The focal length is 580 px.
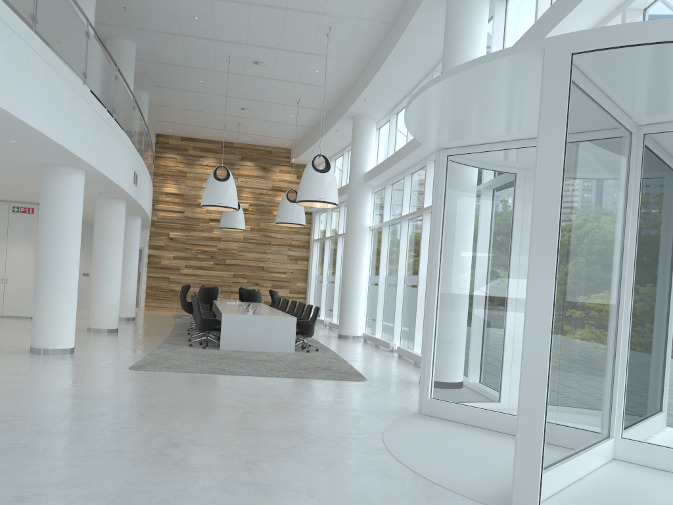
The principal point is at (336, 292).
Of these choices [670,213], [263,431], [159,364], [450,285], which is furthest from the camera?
[159,364]

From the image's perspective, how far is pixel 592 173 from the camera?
3.69 meters

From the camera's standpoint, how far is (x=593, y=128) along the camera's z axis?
3697mm

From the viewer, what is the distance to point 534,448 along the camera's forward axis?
3.83 meters

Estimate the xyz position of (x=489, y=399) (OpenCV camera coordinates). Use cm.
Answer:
(167, 116, 635)

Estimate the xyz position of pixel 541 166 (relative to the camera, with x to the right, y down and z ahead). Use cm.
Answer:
(136, -84, 386)

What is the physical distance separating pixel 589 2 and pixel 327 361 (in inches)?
285

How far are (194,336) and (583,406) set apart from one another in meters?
10.1

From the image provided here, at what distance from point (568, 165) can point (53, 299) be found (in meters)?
8.40

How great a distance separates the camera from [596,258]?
144 inches

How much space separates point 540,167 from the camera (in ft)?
12.7

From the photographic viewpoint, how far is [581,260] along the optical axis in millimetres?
3715

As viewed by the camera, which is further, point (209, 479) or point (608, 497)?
point (209, 479)

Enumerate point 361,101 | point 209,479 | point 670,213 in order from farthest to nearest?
point 361,101 → point 209,479 → point 670,213

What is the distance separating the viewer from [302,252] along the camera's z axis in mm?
23203

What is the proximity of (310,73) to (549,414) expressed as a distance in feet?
41.5

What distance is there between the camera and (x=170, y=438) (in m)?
5.16

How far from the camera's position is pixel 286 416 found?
6303 millimetres

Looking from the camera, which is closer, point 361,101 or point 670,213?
point 670,213

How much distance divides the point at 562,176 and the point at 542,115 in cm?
44

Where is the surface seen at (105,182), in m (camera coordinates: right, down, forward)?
(-4.38, -2.09, 11.06)

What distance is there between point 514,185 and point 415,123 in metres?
1.31

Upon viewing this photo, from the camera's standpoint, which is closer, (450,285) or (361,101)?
(450,285)
